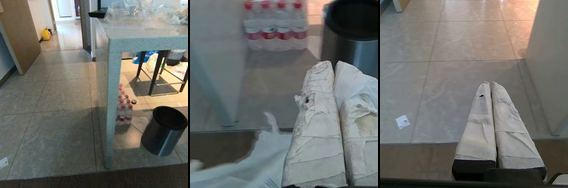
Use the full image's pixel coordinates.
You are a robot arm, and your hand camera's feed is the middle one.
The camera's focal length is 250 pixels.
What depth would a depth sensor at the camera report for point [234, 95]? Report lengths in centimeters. 87.7cm
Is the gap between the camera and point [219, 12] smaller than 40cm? no
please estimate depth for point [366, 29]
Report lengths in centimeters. 74.6cm
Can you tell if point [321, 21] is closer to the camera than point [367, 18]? no
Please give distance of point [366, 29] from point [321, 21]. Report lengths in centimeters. 44.7cm
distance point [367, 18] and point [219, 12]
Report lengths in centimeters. 44.9cm
